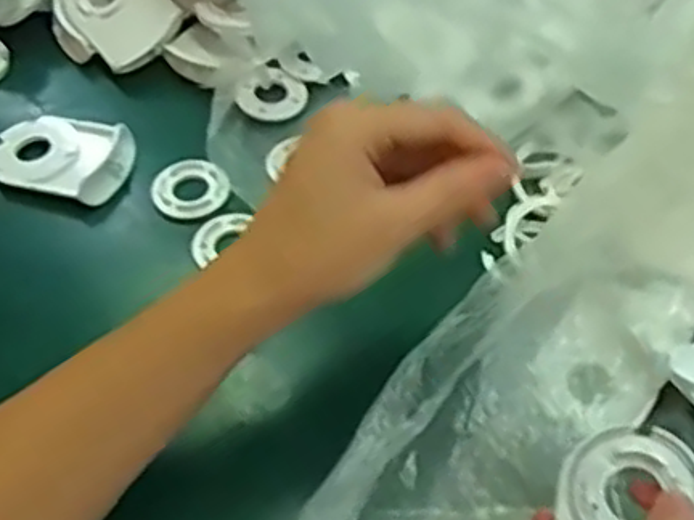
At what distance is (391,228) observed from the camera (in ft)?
1.282

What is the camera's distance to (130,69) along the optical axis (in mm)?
622

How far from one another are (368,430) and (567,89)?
26.5 centimetres

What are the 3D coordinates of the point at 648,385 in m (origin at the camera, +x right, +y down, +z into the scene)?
(0.136, 0.057, 0.432)

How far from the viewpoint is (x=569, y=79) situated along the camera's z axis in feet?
1.908

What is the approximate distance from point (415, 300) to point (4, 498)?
0.247 m

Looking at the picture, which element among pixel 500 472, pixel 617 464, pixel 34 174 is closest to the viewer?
pixel 617 464

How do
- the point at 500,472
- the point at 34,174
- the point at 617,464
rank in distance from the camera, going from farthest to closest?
1. the point at 34,174
2. the point at 500,472
3. the point at 617,464

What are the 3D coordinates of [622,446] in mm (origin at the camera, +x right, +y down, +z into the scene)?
(106, 72, 370)

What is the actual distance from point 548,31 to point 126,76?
275mm

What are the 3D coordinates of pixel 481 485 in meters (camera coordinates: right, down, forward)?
(0.060, 0.101, 0.429)

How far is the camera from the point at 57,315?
525 millimetres

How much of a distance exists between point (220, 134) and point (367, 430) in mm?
230

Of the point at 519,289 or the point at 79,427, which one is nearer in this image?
the point at 79,427

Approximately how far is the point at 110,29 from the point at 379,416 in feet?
1.142

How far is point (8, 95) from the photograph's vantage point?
2.057 feet

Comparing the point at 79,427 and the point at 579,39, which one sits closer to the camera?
the point at 79,427

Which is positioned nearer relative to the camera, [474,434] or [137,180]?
[474,434]

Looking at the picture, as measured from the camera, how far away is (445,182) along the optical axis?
391 mm

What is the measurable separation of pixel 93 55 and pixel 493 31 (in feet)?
0.861

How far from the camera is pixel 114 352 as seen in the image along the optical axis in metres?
0.390

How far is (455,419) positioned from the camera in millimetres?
438

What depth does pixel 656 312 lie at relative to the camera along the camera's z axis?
1.468ft
